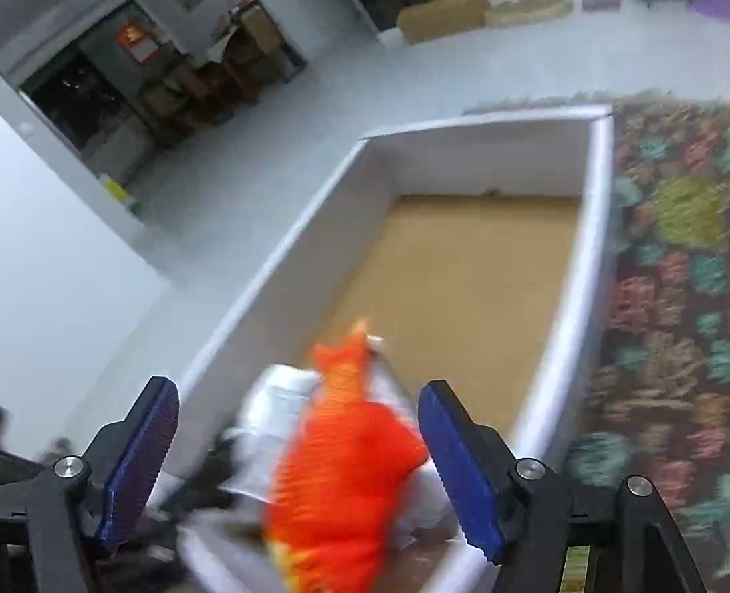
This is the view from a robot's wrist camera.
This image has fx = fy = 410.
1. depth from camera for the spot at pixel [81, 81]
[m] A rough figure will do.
3.34 metres
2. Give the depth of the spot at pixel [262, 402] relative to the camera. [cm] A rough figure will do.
33 centimetres
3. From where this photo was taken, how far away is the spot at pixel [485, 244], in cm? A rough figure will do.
41 centimetres
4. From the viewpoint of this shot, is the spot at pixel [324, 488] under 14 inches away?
Yep
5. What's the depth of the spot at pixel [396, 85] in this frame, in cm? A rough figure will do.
218 centimetres
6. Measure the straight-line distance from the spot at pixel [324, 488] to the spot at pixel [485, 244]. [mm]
291 millimetres
